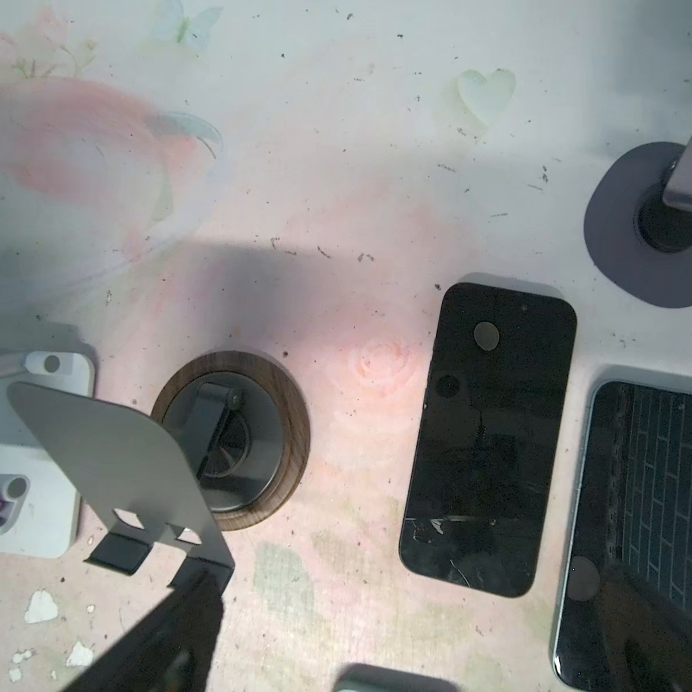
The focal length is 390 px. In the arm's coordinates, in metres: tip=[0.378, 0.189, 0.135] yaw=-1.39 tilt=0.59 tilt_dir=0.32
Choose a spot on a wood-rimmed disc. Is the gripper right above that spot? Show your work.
Wood-rimmed disc: pixel (286, 413)
Where the gripper would land: (421, 487)
Gap right in the picture ≈ -0.075 m
Gap up in the picture ≈ 0.036 m
Picture right, in the arm's axes = (cos(yaw), sin(yaw)) = (cos(-1.39), sin(-1.39)) = (0.180, -0.984)
Picture up, in the arm's axes = (-sin(yaw), cos(yaw)) = (0.984, 0.180)
Move = gap right × picture right + gap up × picture up = -0.075 × (0.180, -0.984) + 0.036 × (0.984, 0.180) = (0.022, 0.080) m
Goal = tip + move = (0.378, 0.189) + (0.022, 0.080) = (0.400, 0.269) m
Distance to move = √(0.022² + 0.080²) = 0.083 m
Lined up (within 0.02 m)? 0.083 ≥ 0.02, so no
